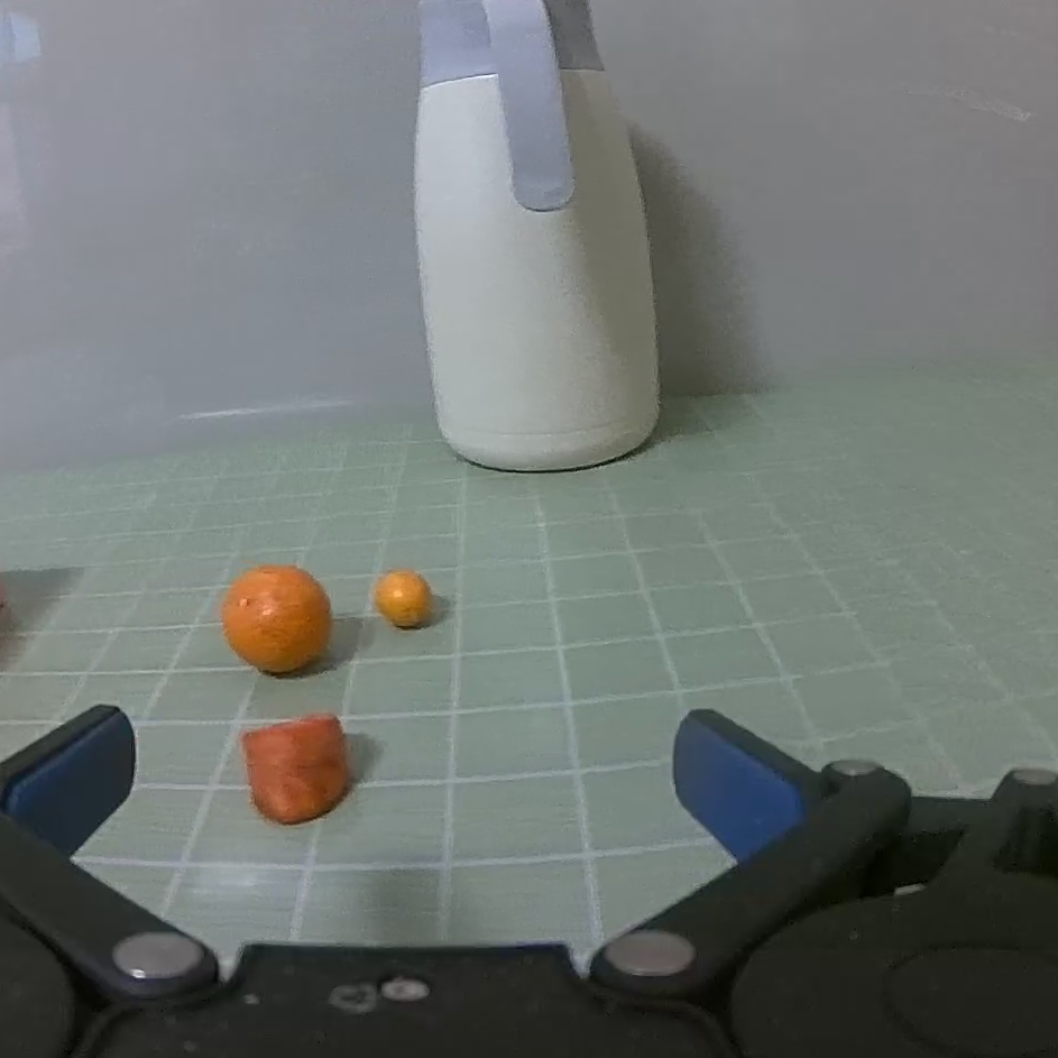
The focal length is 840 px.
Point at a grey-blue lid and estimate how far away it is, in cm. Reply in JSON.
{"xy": [457, 35], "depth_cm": 37.1}
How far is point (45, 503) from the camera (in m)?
0.515
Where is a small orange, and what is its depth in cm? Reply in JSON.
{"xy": [401, 598], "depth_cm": 31.5}
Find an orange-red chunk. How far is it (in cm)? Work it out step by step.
Pixel: (297, 765)
Edge pixels: (247, 782), (351, 760)
Apparent size = √((351 - 247)² + (782 - 760)²) = 106 px
Real size ≈ 3.1 cm
Distance from the camera = focal length × real size / apparent size = 840 × 3.1 / 106 = 24.6 cm
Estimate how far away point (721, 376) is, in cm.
53.7
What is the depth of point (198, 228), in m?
0.539
